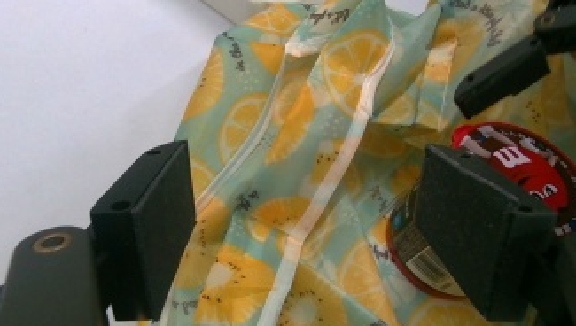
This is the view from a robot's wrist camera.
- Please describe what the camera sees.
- A crinkled bag with a fruit-slice print and pale trim lies on a plain surface. A round container with a cartoon M&M's character on it sits at the right, partly hidden by a dark gripper finger. Black gripper parts are visible on both sides of the view.
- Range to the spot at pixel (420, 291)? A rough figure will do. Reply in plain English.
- Roughly 0.21 m from the viewpoint.
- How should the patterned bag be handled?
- Pinch a fold of the thin material gently and lift slowly so it doesn't tear or snag.
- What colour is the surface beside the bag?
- White or pale grey
